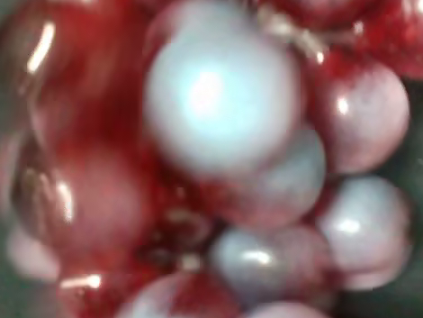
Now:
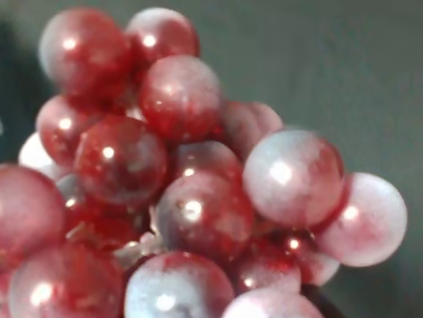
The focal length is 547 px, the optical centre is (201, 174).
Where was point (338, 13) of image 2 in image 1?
out of view
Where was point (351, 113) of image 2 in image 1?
out of view
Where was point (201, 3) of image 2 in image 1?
out of view
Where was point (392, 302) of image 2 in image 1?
out of view
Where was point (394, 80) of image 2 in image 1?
out of view
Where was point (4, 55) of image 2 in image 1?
out of view
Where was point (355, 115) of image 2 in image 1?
out of view
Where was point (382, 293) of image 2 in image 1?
out of view
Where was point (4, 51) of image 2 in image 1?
out of view
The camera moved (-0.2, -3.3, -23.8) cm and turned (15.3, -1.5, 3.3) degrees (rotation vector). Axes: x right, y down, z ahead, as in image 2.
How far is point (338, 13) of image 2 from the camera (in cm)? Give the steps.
Same point in image 1: out of view, so can't triangulate
Estimated depth ≈ 36.6 cm
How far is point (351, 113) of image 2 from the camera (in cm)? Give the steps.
Same point in image 1: out of view, so can't triangulate
Estimated depth ≈ 37.0 cm
